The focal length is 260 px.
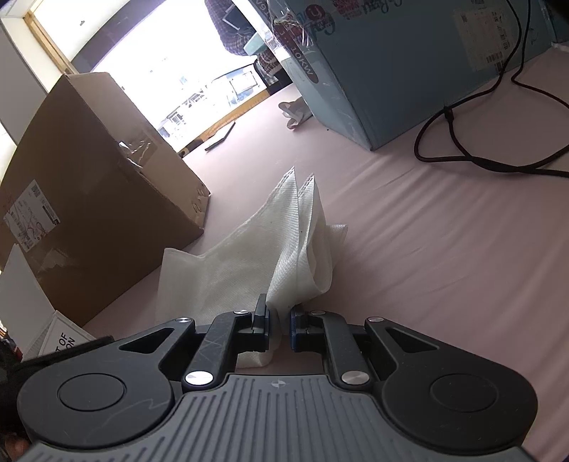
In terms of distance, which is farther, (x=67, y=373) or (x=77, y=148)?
(x=77, y=148)

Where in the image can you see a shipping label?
[30,216]

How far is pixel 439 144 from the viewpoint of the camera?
196mm

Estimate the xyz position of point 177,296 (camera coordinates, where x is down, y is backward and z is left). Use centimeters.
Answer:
(4.8, -20.4, 8.2)

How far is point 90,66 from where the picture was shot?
86.78 inches

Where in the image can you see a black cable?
[472,158]

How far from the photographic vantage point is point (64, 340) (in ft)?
0.682

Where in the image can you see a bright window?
(171,53)

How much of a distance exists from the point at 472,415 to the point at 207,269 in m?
0.203

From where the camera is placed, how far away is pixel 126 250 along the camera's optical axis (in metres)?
0.330

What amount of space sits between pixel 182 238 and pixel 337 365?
1.019 feet

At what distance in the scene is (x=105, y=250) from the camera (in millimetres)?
322

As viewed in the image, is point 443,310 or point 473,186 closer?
point 443,310

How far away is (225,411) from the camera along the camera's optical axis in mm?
45

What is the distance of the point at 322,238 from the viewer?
13.5cm

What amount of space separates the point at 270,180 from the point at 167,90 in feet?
10.668

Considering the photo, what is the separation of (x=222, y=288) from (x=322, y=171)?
6.46 inches

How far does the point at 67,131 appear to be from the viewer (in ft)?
0.722

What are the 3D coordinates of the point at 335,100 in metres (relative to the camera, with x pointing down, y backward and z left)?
(-0.137, -0.236, -0.058)

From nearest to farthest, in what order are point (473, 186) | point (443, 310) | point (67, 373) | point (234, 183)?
point (67, 373) → point (443, 310) → point (473, 186) → point (234, 183)
